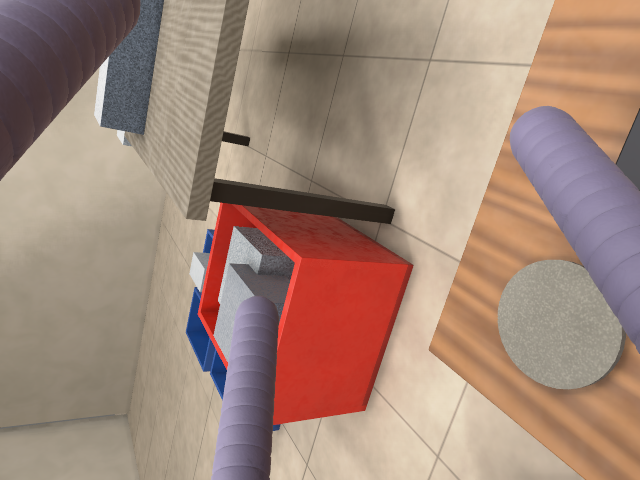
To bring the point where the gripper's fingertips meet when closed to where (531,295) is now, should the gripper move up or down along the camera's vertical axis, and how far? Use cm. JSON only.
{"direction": "down", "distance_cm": 6.9}

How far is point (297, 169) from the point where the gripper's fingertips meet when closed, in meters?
2.27

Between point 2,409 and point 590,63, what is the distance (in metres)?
6.04

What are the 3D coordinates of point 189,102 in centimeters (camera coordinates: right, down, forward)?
(-38.9, -41.0, 134.7)

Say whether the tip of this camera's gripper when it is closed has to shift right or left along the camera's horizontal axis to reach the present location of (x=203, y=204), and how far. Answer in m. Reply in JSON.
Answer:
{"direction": "left", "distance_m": 0.330}

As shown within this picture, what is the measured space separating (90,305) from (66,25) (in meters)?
5.42

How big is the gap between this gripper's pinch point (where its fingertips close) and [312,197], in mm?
1374

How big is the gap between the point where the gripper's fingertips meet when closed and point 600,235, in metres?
0.08

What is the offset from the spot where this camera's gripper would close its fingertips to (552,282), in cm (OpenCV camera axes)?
(18.8, 5.6, 21.9)

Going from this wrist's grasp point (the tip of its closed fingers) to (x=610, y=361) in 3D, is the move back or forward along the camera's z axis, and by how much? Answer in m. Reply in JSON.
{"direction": "forward", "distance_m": 0.179}

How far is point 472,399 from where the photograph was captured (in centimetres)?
134.6

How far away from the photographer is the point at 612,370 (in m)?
0.32

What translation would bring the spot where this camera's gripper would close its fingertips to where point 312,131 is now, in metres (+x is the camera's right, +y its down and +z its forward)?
(-0.034, -0.524, 2.139)

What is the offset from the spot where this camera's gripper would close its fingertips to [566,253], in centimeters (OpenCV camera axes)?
(19.9, 3.3, 21.8)

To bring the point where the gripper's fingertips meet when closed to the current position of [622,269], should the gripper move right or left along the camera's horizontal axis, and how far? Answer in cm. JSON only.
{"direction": "right", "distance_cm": 5.9}

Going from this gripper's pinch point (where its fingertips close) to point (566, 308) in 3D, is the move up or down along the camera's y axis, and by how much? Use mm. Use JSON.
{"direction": "down", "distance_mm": 75}

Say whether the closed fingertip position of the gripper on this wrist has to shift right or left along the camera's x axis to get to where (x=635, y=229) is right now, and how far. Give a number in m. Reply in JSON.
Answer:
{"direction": "right", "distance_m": 0.063}

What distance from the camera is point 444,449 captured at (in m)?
1.42

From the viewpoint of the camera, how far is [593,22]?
1.159 ft

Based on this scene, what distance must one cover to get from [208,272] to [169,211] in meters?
2.81
